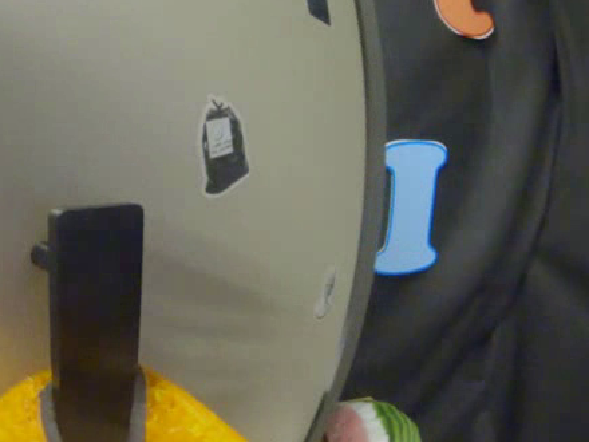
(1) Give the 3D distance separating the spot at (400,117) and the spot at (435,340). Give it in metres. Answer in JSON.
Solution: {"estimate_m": 0.578}
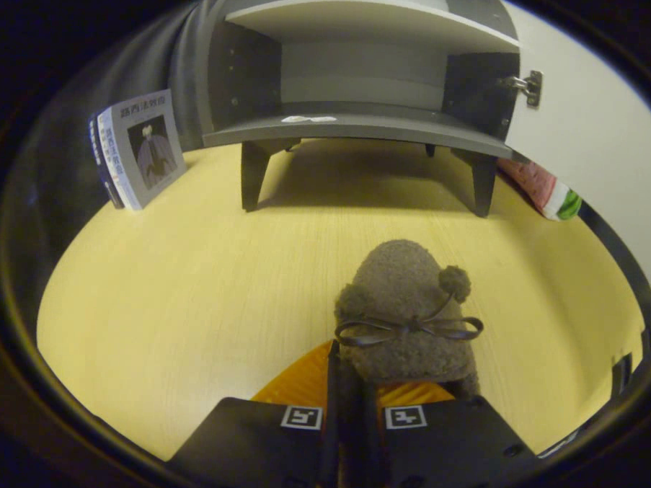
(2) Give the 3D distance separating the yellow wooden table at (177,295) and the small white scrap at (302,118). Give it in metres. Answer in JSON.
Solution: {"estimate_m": 0.251}
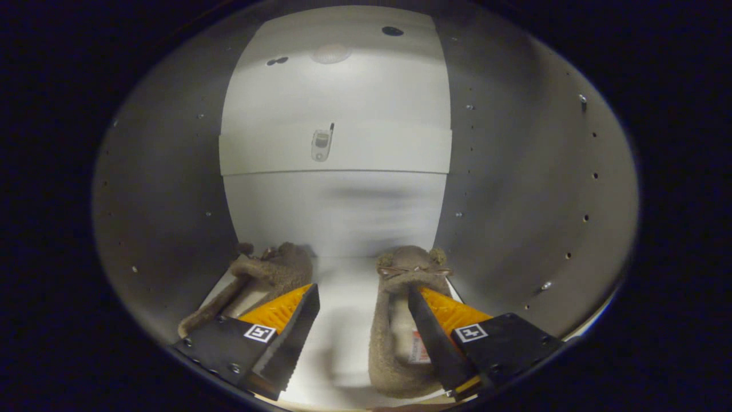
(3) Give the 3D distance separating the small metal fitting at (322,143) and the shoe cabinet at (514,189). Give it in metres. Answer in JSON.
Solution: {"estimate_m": 0.221}
